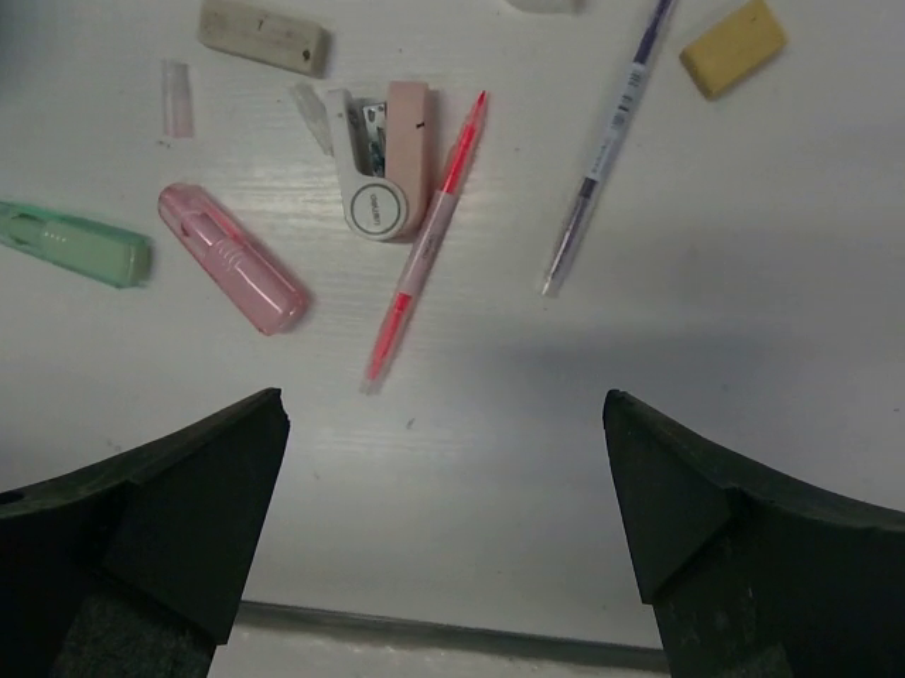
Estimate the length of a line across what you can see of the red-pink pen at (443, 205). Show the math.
Actual size ≈ 14.7 cm
Opposite edges: (368, 393), (487, 96)
Size in the image = √((487 − 368)² + (393 − 96)²) = 320 px
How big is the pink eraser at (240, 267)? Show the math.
Actual size ≈ 8.6 cm
Opposite edges: (163, 191), (294, 321)
Size in the image = √((294 − 163)² + (321 − 191)²) = 185 px
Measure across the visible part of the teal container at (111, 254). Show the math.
Actual size ≈ 2.5 cm
Opposite edges: (65, 267), (81, 219)
Size in the image = √((81 − 65)² + (267 − 219)²) = 51 px
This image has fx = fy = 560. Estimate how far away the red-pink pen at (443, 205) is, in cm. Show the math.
Distance from the camera = focal length × actual size ÷ size in the image = 560 × 14.7 ÷ 320 = 25.7 cm
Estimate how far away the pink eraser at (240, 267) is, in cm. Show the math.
Distance from the camera = focal length × actual size ÷ size in the image = 560 × 8.6 ÷ 185 = 26.0 cm
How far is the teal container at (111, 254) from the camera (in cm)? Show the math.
Distance from the camera = focal length × actual size ÷ size in the image = 560 × 2.5 ÷ 51 = 27.5 cm
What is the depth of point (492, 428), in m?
0.27
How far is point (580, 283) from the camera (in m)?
0.25
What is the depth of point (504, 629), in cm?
28.4
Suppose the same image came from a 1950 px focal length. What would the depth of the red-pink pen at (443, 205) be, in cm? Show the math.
Distance from the camera = focal length × actual size ÷ size in the image = 1950 × 14.7 ÷ 320 = 89.6 cm
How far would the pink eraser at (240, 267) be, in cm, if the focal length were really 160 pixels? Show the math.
Distance from the camera = focal length × actual size ÷ size in the image = 160 × 8.6 ÷ 185 = 7.4 cm
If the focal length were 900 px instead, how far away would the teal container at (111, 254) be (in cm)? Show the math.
Distance from the camera = focal length × actual size ÷ size in the image = 900 × 2.5 ÷ 51 = 44.1 cm
